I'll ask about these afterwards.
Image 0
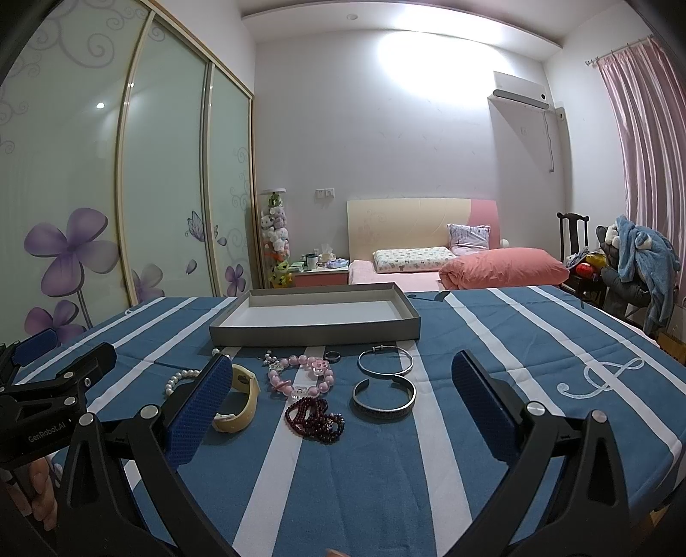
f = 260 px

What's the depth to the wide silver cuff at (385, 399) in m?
It's roughly 0.25 metres from the lens.
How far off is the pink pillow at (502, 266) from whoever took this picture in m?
1.18 metres.
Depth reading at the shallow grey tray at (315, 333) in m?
The camera is 0.37 metres from the shallow grey tray at (315, 333).
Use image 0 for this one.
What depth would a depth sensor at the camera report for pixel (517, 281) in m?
Looks like 1.13 metres.
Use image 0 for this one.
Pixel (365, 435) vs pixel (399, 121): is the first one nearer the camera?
yep
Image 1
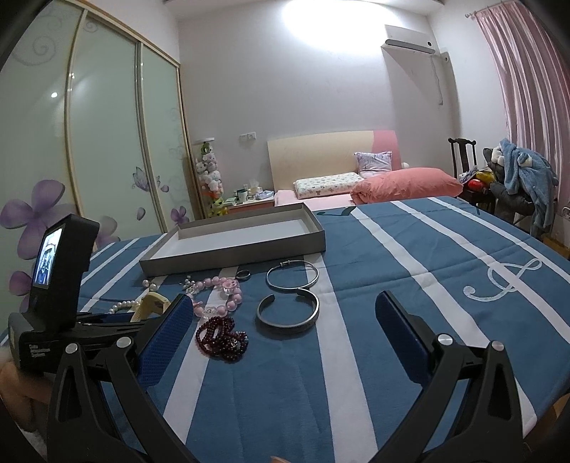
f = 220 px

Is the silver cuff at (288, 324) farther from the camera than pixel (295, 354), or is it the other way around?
Probably the silver cuff at (288, 324).
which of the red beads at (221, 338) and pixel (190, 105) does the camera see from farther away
Pixel (190, 105) is deeper.
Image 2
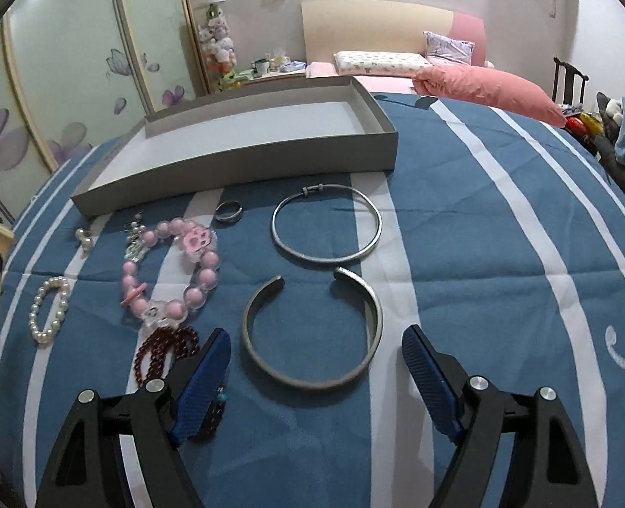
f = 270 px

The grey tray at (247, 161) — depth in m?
It's roughly 0.19 metres from the lens.
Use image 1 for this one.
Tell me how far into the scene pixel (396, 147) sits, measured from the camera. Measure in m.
The depth is 2.13 metres.
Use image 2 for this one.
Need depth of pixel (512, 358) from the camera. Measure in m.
Close to 0.10 metres.
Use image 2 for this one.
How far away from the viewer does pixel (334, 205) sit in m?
It's roughly 0.18 metres from the lens.
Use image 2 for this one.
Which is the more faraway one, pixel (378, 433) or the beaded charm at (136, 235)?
Probably the beaded charm at (136, 235).
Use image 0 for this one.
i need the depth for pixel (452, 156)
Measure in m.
It's 2.18 metres away.
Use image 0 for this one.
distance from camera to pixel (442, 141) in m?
The camera is 2.15 metres from pixel (442, 141).
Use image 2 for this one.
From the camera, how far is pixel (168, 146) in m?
About 0.29 metres from the camera.
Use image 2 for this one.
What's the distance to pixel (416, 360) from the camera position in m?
That's 0.09 metres.
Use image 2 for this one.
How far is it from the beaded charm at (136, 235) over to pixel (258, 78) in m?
It comes to 1.84 metres.
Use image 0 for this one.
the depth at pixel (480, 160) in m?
I'd estimate 2.16 metres.
